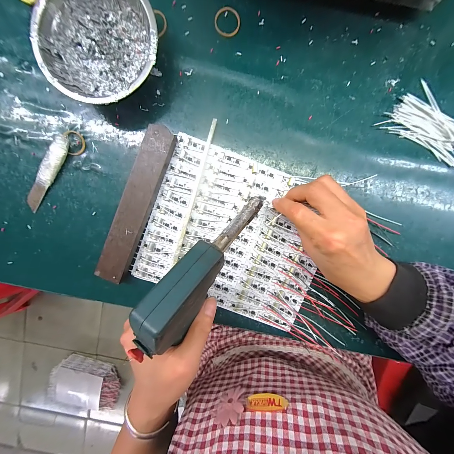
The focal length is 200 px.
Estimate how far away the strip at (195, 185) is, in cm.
24.8
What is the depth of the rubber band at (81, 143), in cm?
24.4
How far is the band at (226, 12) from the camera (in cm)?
22.8
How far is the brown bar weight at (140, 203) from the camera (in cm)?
24.7
